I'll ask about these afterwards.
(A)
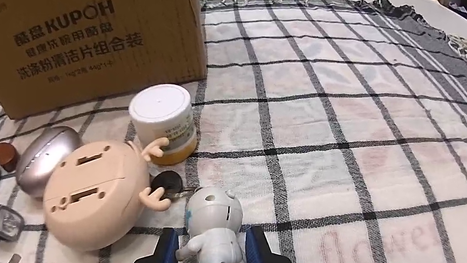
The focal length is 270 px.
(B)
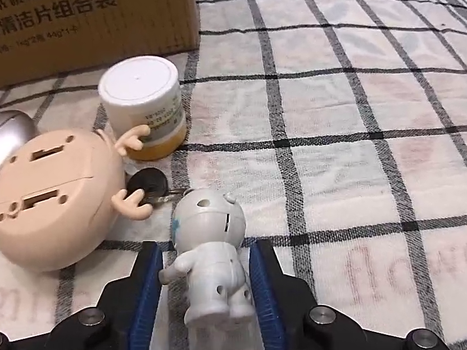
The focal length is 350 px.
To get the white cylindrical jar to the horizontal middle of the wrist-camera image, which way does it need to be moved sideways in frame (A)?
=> right
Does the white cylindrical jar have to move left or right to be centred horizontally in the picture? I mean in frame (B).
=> right
